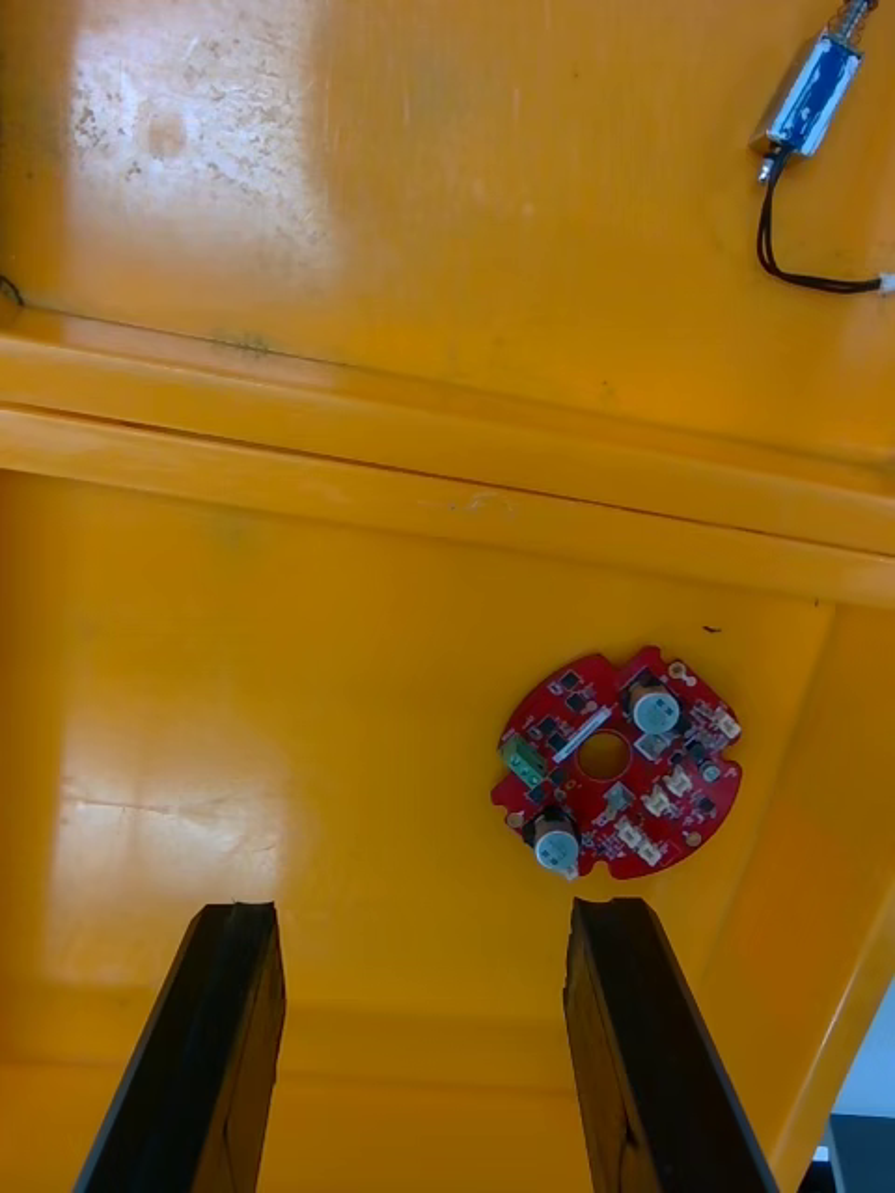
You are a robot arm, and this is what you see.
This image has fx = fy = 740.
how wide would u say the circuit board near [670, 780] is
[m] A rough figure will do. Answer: The circuit board near [670, 780]: about 0.09 metres.
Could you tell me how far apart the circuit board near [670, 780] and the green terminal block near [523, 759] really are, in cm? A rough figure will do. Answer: It comes to 6 centimetres.
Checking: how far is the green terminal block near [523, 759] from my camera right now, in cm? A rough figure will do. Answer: The camera is 26 centimetres from the green terminal block near [523, 759].
